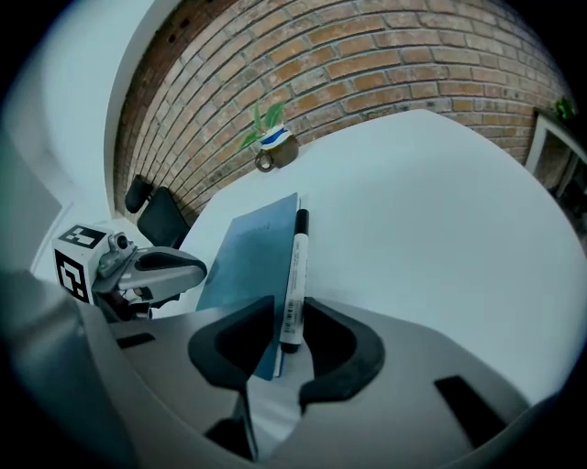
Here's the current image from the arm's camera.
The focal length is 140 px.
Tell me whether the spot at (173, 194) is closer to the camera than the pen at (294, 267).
No.
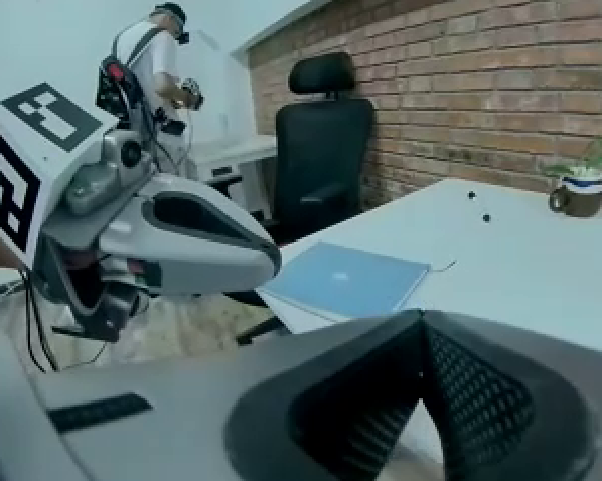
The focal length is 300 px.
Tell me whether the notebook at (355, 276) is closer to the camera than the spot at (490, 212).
Yes.
